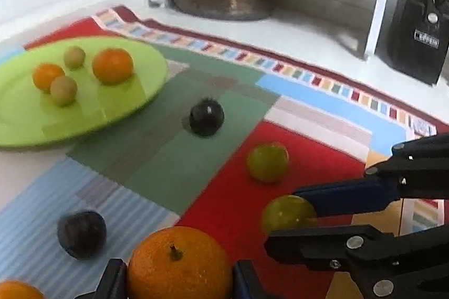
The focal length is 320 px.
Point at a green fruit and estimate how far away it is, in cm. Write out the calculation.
Location: (268, 159)
Edge pixels: (267, 143), (267, 182)
Size in the image = 182 − 143 = 39 px
Physical size ≈ 2.6 cm
Depth = focal length × physical size ÷ size in the image = 320 × 2.6 ÷ 39 = 21.3 cm
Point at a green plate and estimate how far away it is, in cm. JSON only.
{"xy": [3, 109], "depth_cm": 28.3}
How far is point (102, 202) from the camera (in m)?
0.21
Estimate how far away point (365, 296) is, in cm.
9.3
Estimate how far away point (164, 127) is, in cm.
26.5
